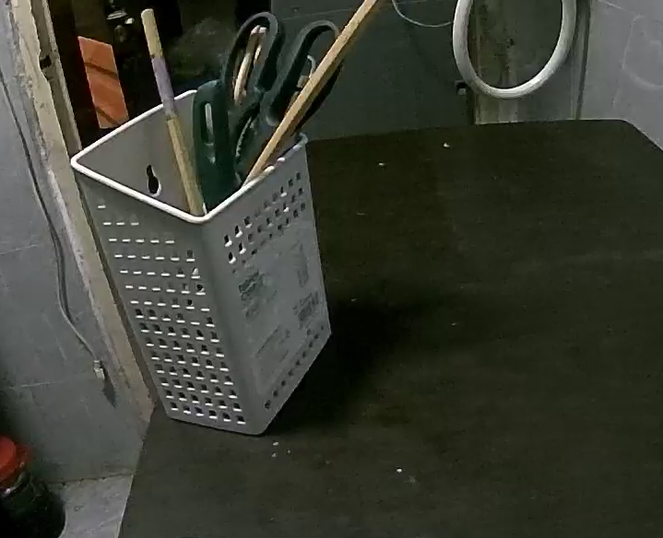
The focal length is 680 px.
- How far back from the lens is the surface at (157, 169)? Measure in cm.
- 39.6 centimetres
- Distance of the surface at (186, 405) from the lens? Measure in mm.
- 406 millimetres
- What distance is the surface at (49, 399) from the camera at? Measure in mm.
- 1343 millimetres
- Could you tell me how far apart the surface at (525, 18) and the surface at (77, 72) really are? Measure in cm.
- 76.4 centimetres
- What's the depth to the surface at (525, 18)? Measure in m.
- 0.977 metres
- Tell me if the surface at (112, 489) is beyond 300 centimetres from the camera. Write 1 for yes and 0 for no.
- 0
